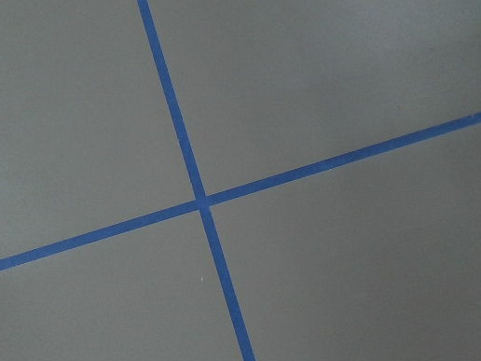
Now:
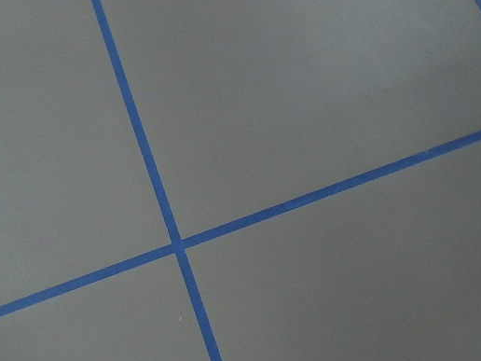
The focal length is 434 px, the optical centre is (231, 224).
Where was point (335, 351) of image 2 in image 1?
[364, 320]
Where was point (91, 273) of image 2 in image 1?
[109, 227]
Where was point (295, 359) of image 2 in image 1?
[321, 327]
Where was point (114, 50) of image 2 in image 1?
out of view
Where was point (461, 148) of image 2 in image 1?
out of view
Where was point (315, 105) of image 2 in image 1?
[356, 60]
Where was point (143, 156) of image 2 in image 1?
[168, 105]
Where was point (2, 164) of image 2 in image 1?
[17, 107]
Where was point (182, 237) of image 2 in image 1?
[207, 193]
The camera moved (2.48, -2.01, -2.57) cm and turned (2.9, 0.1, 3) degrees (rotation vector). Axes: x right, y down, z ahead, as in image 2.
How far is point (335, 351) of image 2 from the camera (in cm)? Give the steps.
Match in image 1: (364, 320)
Lens distortion: small
Without the rotation = (364, 320) rotated by (-2.9, -0.1, -3) degrees = (370, 336)
Parallax in x = 370 − 335 = 35 px
Pixels from centre = 370 − 231 = 139 px
Depth = (focal length × move right − pixels from centre × move ahead) ÷ parallax = (434 × 2.48 − 139 × (-2.57)) ÷ 35 = (1076.32 − (-357.23)) ÷ 35 = 1433.55 ÷ 35 = 41.0 cm
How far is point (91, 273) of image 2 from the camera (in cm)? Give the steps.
Match in image 1: (109, 227)
Lens distortion: small
Without the rotation = (109, 227) rotated by (-2.9, -0.1, -3) degrees = (109, 255)
Parallax in x = 109 − 91 = 18 px
Pixels from centre = 109 − 231 = -122 px
Depth = (focal length × move right − pixels from centre × move ahead) ÷ parallax = (434 × 2.48 − (-122) × (-2.57)) ÷ 18 = (1076.32 − 313.54) ÷ 18 = 762.78 ÷ 18 = 42.4 cm
